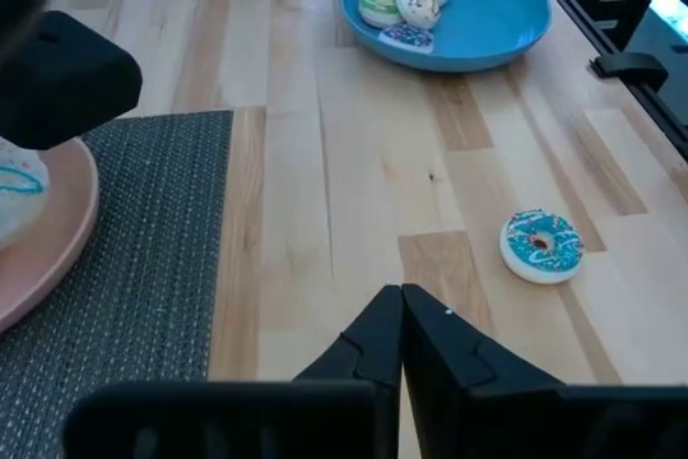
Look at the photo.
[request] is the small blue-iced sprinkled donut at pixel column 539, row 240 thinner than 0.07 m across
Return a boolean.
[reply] true
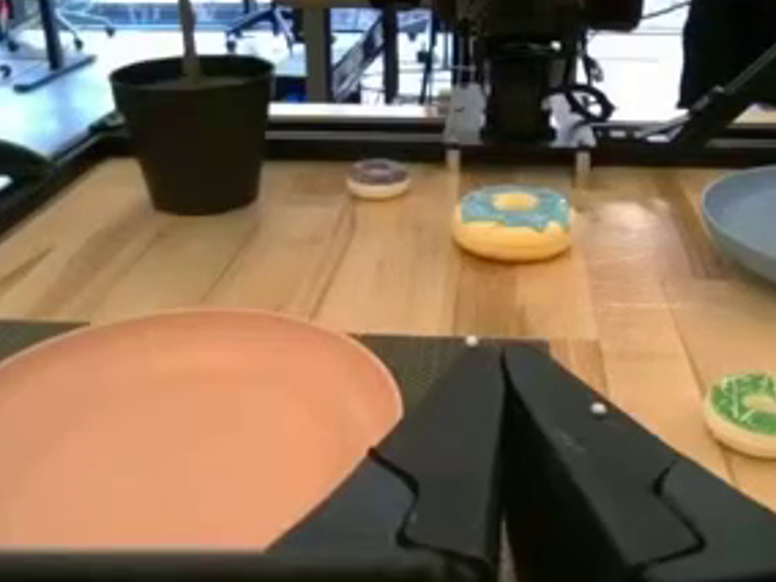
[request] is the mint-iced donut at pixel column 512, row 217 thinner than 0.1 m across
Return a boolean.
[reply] true
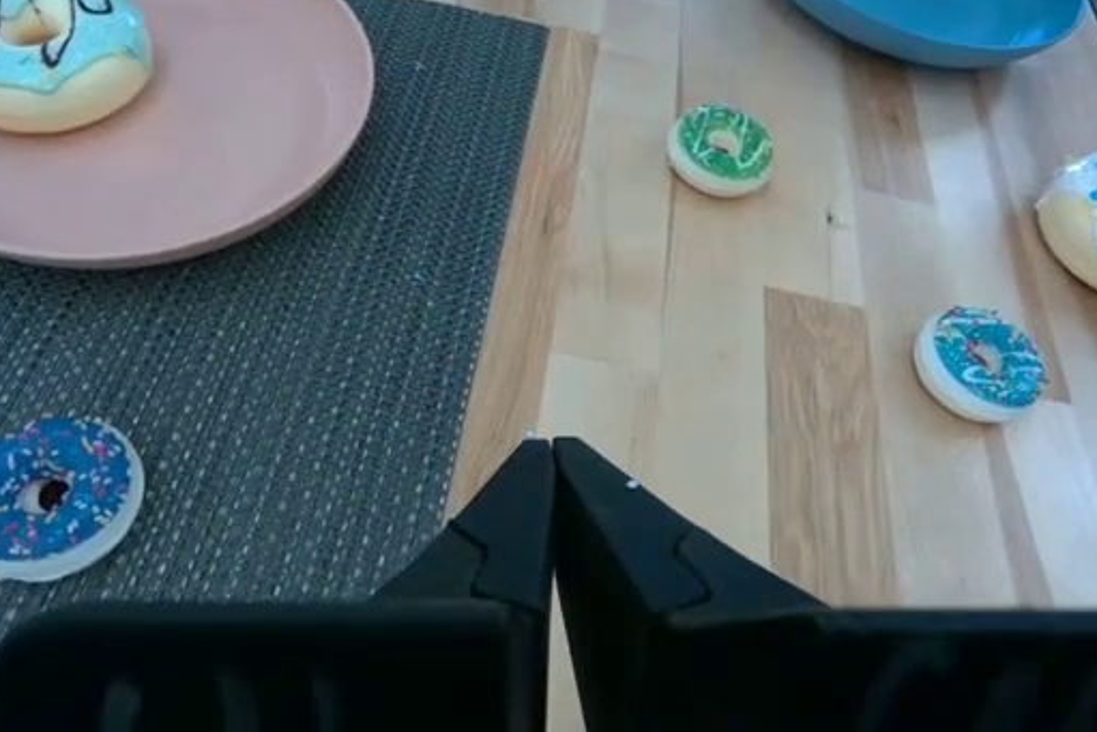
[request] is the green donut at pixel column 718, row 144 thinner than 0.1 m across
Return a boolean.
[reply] true
